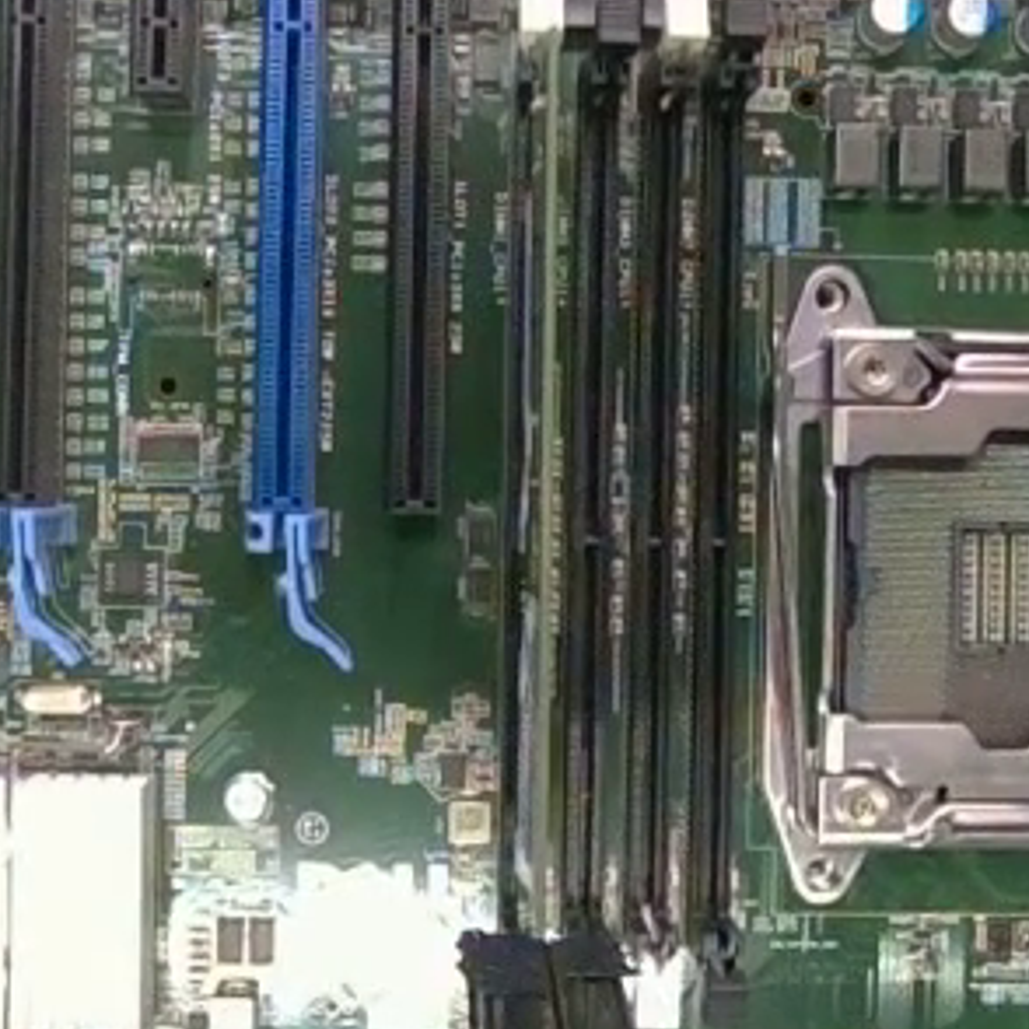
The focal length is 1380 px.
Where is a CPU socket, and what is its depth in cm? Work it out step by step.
Location: (999, 575)
Opposite edges: (1011, 334), (1011, 848)
Apparent span = 848 − 334 = 514 px
Physical span ≈ 8.5 cm
Depth = focal length × physical span ÷ apparent span = 1380 × 8.5 ÷ 514 = 22.8 cm
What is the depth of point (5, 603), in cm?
22.4
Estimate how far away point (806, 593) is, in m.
0.227
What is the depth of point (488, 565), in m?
0.227
